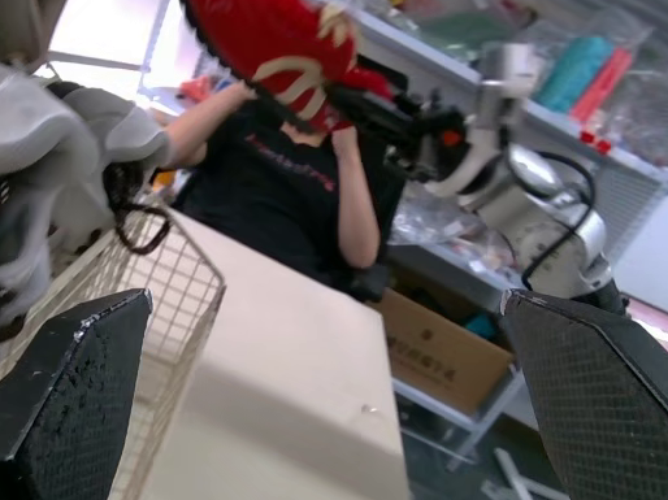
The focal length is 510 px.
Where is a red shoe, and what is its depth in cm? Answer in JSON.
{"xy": [285, 44], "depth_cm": 30.6}
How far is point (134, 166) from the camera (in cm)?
24.9
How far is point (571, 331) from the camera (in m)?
0.08
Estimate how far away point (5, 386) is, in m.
0.06
